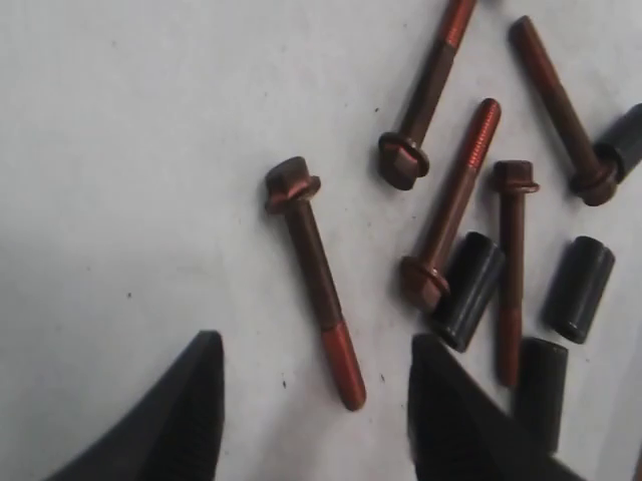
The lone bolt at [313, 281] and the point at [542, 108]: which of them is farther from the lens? the point at [542, 108]
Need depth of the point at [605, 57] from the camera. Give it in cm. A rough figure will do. roughly 21 cm
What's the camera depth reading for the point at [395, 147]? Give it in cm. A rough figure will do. roughly 17 cm
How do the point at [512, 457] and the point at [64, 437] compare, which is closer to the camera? the point at [512, 457]
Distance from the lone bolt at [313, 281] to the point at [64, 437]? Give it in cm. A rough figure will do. roughly 8 cm
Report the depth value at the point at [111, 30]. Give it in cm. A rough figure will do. roughly 14 cm
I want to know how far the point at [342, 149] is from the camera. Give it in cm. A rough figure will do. roughly 17 cm
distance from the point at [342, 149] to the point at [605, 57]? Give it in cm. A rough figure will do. roughly 13 cm
